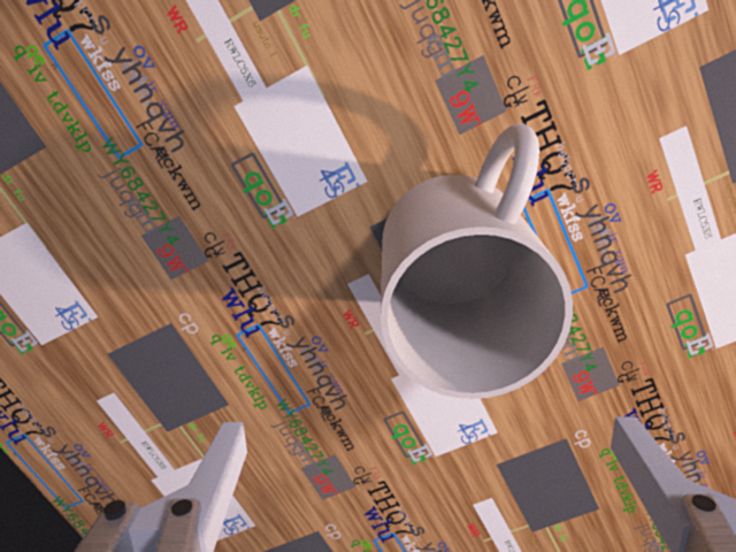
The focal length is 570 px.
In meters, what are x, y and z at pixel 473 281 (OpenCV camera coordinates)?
(0.061, 0.003, 0.329)

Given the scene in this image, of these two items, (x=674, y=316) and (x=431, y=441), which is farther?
(x=431, y=441)

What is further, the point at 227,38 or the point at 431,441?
the point at 431,441

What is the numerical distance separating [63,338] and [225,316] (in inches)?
4.14

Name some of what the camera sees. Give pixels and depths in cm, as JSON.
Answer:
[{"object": "mug", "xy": [474, 284], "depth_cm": 33.0}]

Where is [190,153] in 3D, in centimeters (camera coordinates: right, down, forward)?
(-9.7, -6.7, 31.1)

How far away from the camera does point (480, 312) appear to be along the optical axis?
31.7 cm

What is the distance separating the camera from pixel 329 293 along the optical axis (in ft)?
1.11

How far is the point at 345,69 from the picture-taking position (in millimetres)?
292

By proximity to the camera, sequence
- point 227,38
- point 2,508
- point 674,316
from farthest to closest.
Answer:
point 2,508 > point 674,316 > point 227,38

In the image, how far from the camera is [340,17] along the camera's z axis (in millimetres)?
283

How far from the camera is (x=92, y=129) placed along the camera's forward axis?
12.11 inches

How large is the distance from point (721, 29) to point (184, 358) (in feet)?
1.14

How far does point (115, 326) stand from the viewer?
35.2 cm

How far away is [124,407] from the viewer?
0.38m

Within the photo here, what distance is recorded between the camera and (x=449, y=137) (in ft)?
0.99

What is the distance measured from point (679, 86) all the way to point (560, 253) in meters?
0.10

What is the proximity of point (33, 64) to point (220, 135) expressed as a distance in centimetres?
10.0
